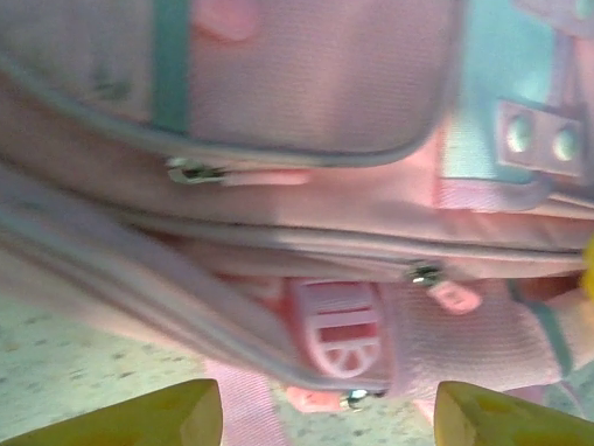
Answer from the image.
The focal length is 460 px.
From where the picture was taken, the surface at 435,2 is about 150 millimetres away.
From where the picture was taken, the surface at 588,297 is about 207 millimetres away.
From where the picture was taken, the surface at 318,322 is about 155 millimetres away.
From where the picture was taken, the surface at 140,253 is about 120 millimetres away.
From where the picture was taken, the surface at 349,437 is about 210 millimetres away.
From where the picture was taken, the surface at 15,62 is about 104 millimetres away.
